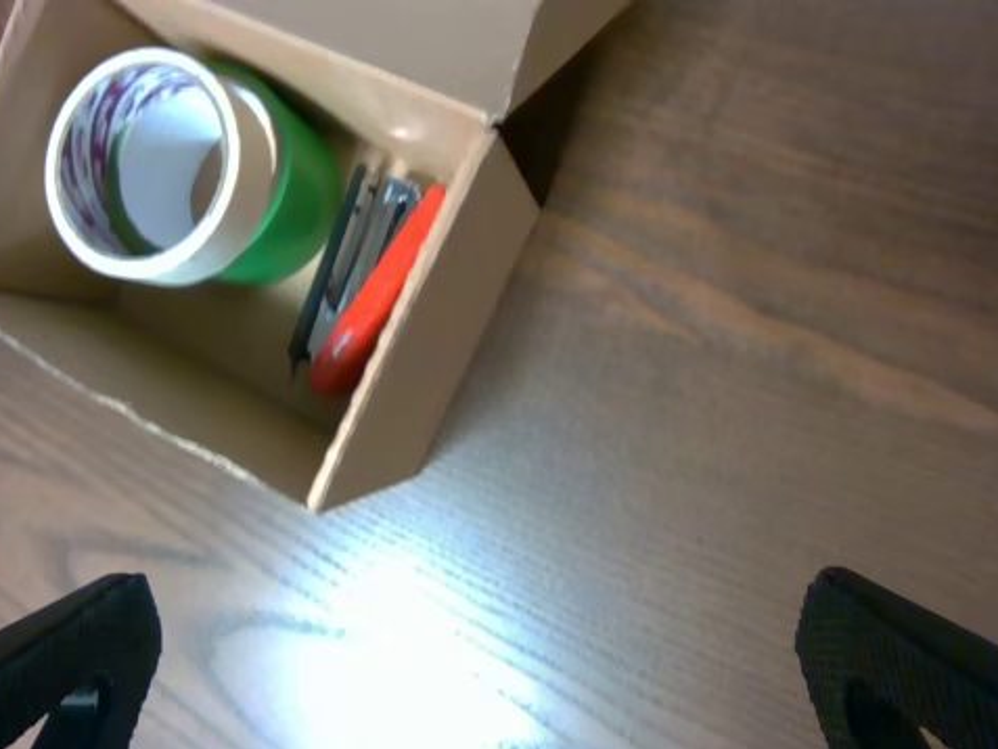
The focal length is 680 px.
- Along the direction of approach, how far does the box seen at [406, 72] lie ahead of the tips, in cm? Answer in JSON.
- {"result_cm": 15.6}
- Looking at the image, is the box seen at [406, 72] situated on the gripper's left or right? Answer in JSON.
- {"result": "left"}
